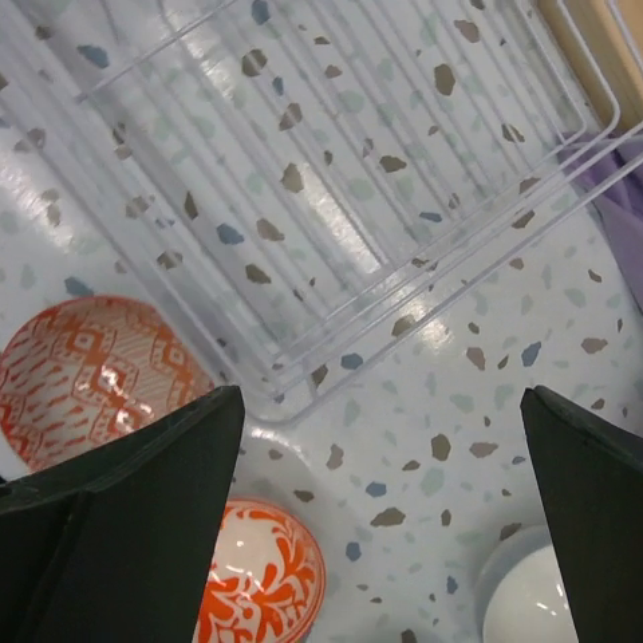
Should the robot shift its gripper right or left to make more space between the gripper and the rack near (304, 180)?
right

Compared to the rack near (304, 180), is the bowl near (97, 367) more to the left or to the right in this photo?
left

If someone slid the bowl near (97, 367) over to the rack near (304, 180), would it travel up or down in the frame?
up

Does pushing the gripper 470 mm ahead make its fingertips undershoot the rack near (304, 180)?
no

